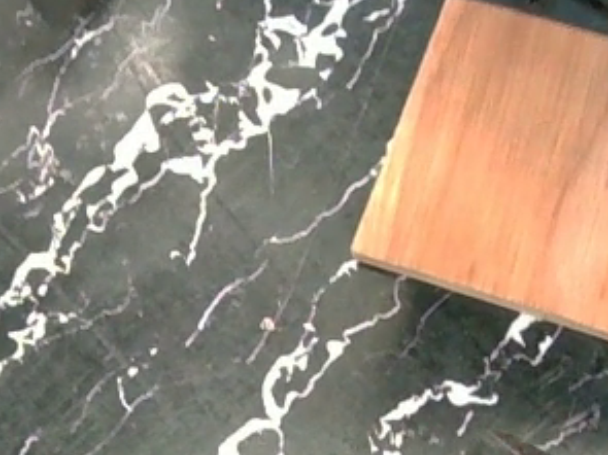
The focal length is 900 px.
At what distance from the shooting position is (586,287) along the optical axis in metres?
0.37

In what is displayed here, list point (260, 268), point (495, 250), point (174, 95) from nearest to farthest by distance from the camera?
1. point (495, 250)
2. point (260, 268)
3. point (174, 95)

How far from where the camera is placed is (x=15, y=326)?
16.50 inches

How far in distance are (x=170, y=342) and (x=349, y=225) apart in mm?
98

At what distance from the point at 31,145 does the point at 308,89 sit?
0.462 feet

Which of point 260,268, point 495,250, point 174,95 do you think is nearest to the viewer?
point 495,250

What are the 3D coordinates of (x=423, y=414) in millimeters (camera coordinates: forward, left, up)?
(379, -50, -80)

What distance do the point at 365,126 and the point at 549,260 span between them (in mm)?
104

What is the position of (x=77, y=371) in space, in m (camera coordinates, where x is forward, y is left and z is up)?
(0.407, 0.107, -0.068)

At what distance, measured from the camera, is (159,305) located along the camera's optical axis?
1.350ft

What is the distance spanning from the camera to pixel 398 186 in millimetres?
398

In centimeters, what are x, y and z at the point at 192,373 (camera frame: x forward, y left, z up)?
(39.9, 5.1, -6.7)

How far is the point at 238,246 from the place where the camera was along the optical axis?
0.41 metres

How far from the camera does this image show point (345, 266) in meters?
0.40

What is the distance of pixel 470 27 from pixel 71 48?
0.20 m

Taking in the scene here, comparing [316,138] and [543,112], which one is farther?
[316,138]

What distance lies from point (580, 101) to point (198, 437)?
21.9cm

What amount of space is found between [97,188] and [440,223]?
165 millimetres

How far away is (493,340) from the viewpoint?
0.39 meters

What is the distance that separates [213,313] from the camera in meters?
0.41

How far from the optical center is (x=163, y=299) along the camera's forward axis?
16.23 inches

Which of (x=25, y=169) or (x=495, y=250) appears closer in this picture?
(x=495, y=250)

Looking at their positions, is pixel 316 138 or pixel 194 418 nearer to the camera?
pixel 194 418
